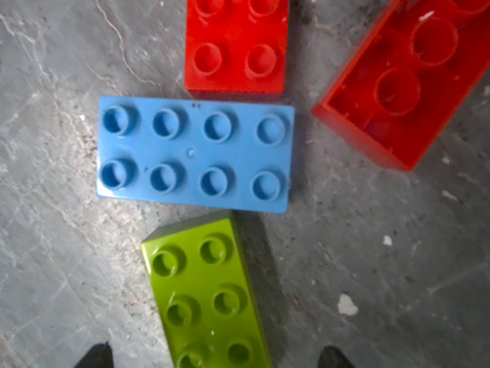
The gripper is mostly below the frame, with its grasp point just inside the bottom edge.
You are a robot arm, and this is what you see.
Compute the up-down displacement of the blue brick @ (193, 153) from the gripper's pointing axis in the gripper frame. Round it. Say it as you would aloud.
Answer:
five centimetres up
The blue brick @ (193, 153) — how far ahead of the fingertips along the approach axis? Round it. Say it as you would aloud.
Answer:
three centimetres
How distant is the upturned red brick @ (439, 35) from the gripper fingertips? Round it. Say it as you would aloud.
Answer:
eleven centimetres
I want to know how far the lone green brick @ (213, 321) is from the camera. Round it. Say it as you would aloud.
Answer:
eleven centimetres
